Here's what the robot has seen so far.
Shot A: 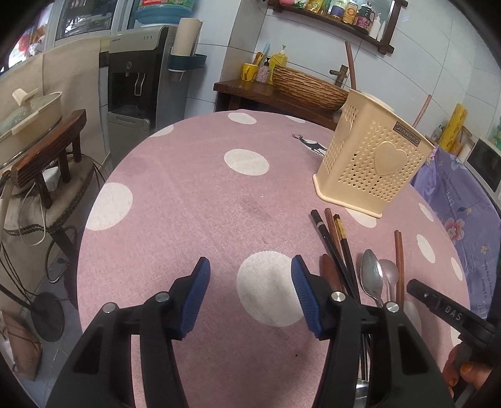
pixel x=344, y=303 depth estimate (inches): 3
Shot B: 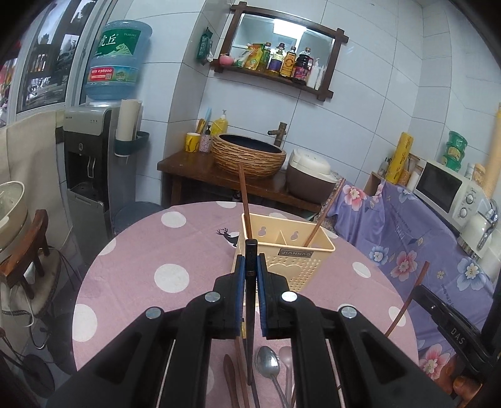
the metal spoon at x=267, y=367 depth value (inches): 8
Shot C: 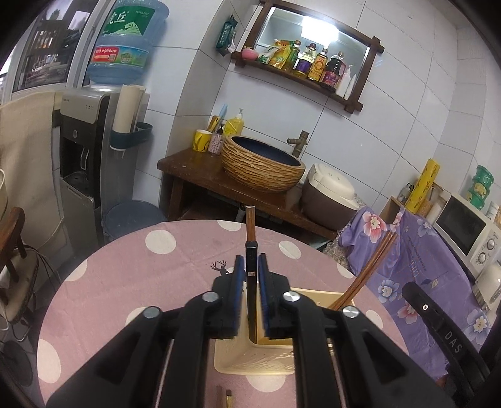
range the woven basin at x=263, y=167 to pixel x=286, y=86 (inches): 23
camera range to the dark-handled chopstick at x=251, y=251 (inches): 5
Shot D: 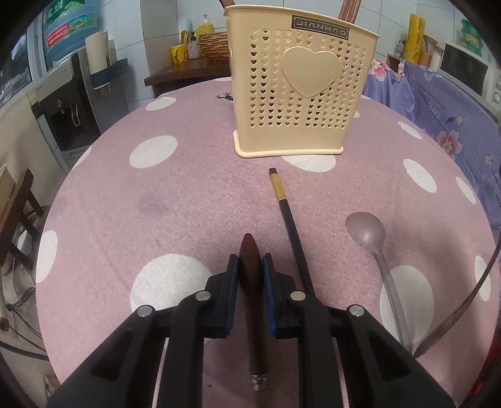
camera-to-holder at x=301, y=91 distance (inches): 6
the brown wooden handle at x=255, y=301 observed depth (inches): 4
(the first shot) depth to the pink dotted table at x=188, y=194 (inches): 8
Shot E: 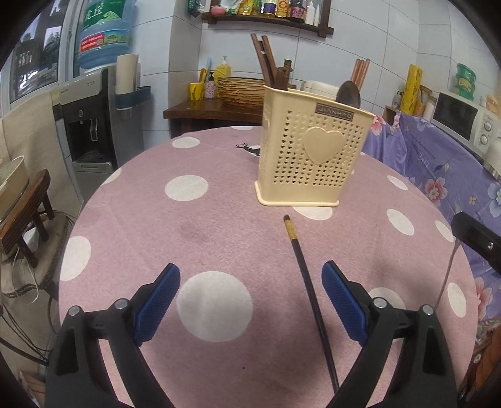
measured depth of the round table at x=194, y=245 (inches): 8
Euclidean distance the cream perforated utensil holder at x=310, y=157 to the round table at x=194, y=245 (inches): 7
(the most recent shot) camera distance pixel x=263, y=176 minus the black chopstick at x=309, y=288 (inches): 3
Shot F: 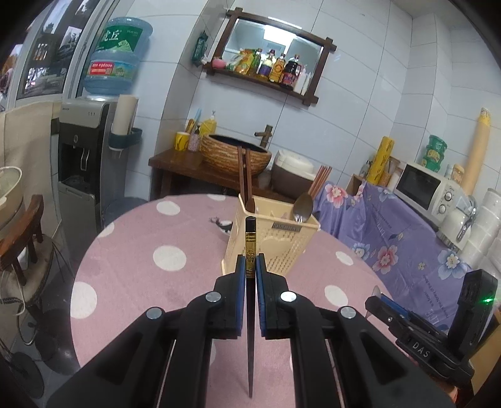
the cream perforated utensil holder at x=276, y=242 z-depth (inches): 12
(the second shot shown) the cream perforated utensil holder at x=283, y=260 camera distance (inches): 10
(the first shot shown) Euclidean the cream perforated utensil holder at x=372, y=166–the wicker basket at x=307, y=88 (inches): 25
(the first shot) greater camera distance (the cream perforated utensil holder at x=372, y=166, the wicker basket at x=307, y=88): wicker basket
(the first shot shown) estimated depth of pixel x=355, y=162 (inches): 8
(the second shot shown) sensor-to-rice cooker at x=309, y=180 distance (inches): 30
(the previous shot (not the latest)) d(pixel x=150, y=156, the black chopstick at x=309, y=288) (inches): 15
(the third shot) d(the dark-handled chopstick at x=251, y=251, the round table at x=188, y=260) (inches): 11
